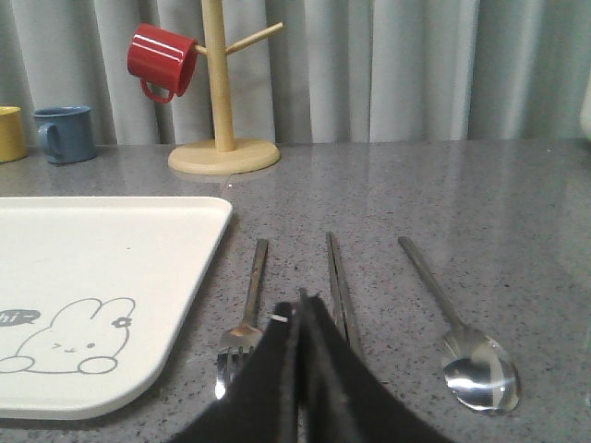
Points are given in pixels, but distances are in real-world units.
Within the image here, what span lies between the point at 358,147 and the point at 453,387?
1.582 ft

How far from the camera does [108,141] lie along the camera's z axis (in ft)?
2.393

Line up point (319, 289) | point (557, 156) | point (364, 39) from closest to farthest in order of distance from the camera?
1. point (319, 289)
2. point (557, 156)
3. point (364, 39)

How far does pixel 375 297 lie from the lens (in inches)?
11.76

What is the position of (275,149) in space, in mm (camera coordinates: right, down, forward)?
(-23, -82, 613)

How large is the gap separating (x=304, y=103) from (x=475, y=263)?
0.420m

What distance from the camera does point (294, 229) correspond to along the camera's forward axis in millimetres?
404

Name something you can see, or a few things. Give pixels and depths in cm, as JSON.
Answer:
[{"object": "tray", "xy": [138, 278], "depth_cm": 33.0}]

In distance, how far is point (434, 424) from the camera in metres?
0.205

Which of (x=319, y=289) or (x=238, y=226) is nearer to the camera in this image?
(x=319, y=289)

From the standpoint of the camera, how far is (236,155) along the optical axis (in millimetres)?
595

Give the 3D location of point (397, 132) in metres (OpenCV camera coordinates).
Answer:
(0.157, -0.117, 0.680)

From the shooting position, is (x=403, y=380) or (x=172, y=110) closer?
(x=403, y=380)

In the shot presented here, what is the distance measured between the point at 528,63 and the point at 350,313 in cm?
53.3

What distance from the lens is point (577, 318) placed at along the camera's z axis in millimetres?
272

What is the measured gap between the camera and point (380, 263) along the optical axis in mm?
342

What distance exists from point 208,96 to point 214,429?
66.3 cm

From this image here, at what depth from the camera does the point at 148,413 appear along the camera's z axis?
215 mm
